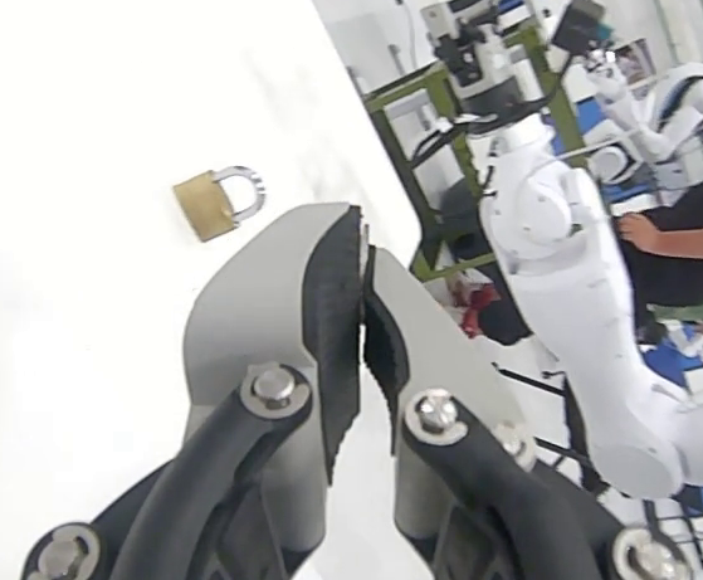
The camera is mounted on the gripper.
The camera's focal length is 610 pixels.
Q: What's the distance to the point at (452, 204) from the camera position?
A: 243.8 centimeters
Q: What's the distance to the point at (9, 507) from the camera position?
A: 26.7 centimeters
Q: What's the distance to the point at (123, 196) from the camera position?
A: 37.7 centimeters
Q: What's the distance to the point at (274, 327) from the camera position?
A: 9.7 centimeters
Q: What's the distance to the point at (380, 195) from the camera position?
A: 74.1 centimeters
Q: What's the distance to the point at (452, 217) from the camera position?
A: 227.7 centimeters
